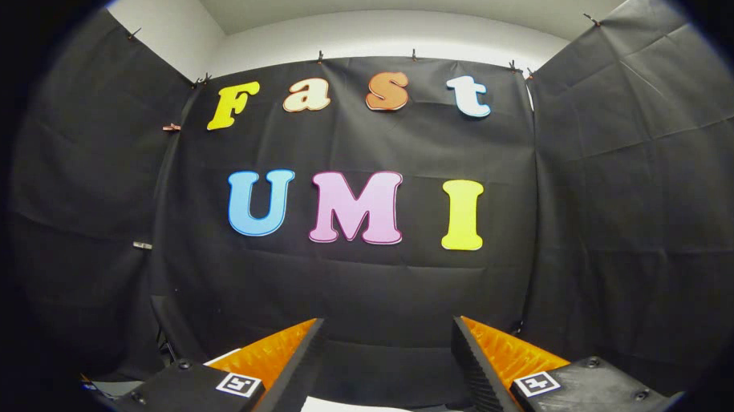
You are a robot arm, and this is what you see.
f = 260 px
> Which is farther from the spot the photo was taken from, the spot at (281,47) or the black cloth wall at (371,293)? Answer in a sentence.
Looking at the spot at (281,47) and the black cloth wall at (371,293), the one further back is the spot at (281,47).
